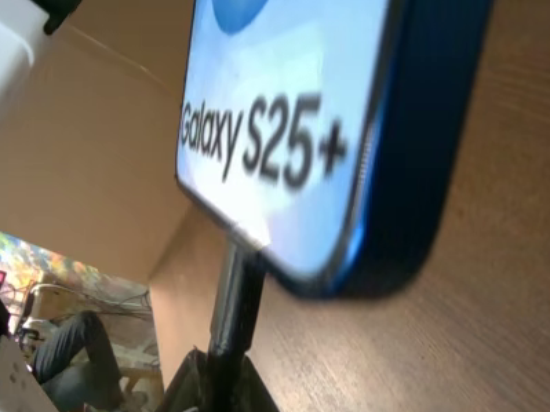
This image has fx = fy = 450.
1. I want to know how far the spot at pixel (x=196, y=259) is from the spot at pixel (x=502, y=6). Use inches. Round it.
The Euclidean distance from the spot at pixel (x=196, y=259) to the spot at pixel (x=502, y=6) measures 22 in.
2. Quick sanity check: the spot at pixel (x=83, y=375) more than 20 in out from the camera?
Yes.
3. Which is closer to the camera if you compare the spot at pixel (x=196, y=259) and the spot at pixel (x=15, y=284)?
Weighing the spot at pixel (x=196, y=259) against the spot at pixel (x=15, y=284) for camera distance, the nearer is the spot at pixel (x=196, y=259).
4. Any idea how far the spot at pixel (x=15, y=284) is from the spot at pixel (x=510, y=128), in inches? Round it.
Measured in 3D, the distance from the spot at pixel (x=15, y=284) to the spot at pixel (x=510, y=128) is 88 in.
